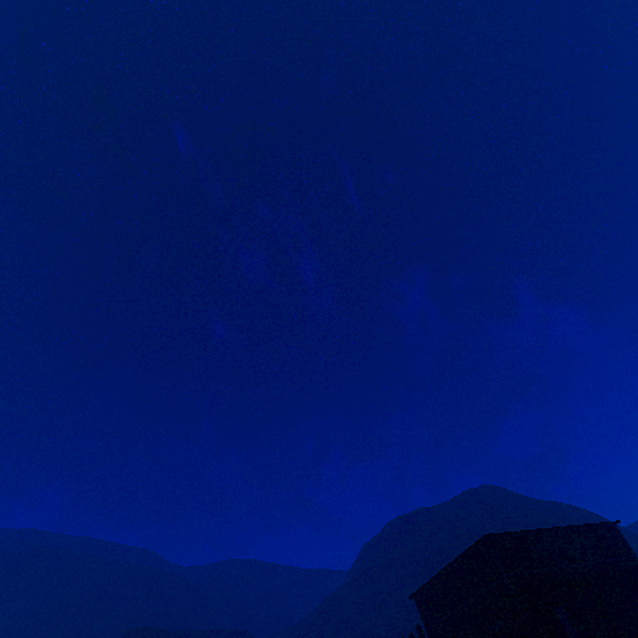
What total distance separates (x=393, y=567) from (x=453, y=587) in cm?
4241

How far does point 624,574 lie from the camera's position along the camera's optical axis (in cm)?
2488

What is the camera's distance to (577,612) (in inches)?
947

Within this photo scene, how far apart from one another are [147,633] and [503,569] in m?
46.5

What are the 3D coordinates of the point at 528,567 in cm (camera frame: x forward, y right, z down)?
(2516, 1079, 1298)

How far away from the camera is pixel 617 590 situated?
1026 inches

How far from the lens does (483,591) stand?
2530 cm

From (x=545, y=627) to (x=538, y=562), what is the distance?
3.46m

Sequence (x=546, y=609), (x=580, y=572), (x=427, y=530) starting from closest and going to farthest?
1. (x=546, y=609)
2. (x=580, y=572)
3. (x=427, y=530)

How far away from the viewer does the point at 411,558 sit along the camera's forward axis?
6476cm

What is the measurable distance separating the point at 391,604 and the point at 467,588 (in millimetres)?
39133

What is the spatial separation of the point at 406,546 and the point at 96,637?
49.6 m

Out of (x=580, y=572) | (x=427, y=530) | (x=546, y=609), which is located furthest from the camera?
(x=427, y=530)

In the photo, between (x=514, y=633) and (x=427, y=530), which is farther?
(x=427, y=530)

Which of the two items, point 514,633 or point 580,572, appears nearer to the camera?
point 514,633

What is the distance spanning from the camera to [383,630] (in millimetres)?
56201

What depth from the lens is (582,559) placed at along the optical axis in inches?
1057

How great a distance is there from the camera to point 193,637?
58.9 m

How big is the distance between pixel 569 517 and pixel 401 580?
77.1 ft

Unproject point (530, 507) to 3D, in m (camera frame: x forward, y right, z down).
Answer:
(68.47, 29.05, 26.57)

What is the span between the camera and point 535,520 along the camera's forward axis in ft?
203

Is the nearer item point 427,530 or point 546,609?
point 546,609

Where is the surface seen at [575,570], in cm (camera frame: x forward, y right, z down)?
(2608, 1366, 1361)
